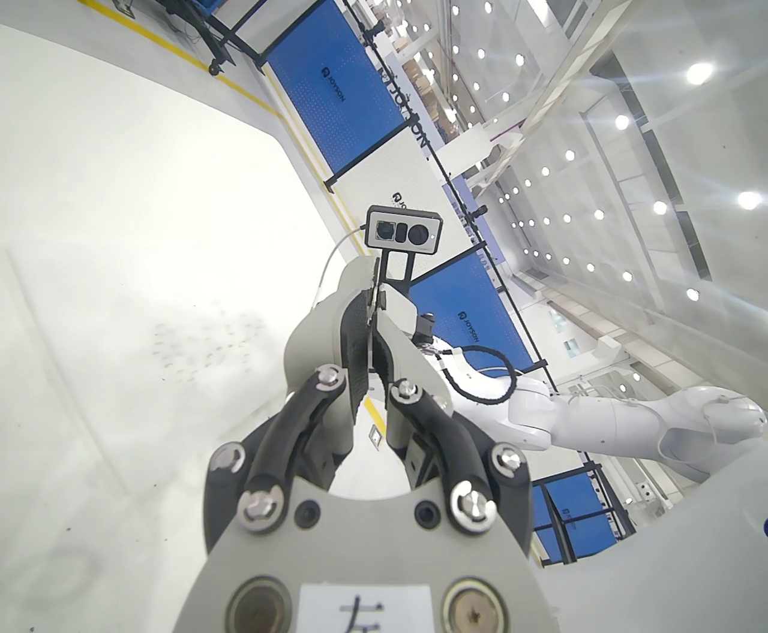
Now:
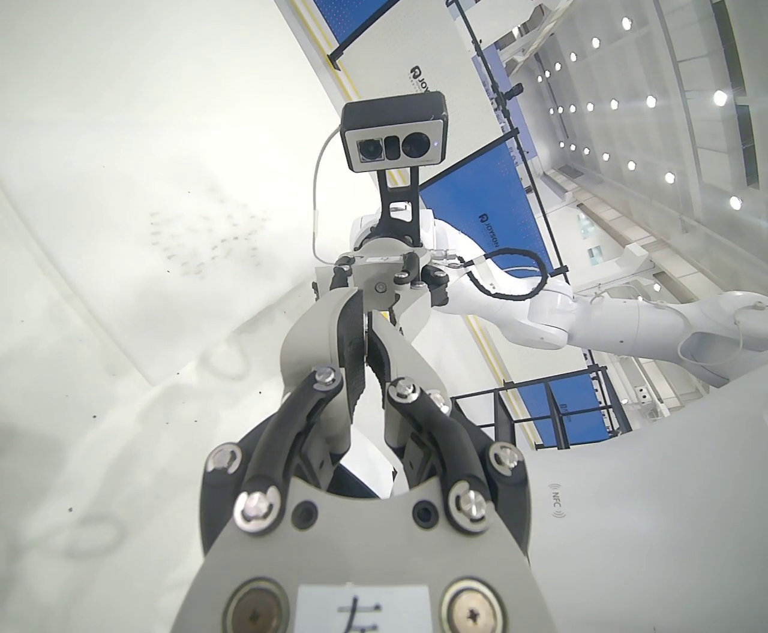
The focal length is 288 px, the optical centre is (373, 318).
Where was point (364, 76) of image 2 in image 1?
[354, 198]
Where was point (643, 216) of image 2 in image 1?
[609, 311]
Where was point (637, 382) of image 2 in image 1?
[637, 477]
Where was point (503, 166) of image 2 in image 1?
[475, 271]
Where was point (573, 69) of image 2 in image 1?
[529, 192]
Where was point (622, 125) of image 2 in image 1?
[577, 234]
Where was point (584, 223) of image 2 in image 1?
[556, 319]
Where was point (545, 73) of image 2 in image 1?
[505, 196]
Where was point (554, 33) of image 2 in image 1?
[510, 166]
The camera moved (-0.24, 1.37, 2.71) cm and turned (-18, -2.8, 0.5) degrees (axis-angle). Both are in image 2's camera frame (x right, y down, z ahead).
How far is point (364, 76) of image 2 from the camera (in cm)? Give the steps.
In image 1: (354, 198)
Lens distortion: too large to triangulate
Estimated depth ~ 273.9 cm
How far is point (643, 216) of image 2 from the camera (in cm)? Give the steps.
In image 1: (609, 311)
Lens distortion: too large to triangulate
Estimated depth ~ 551.9 cm
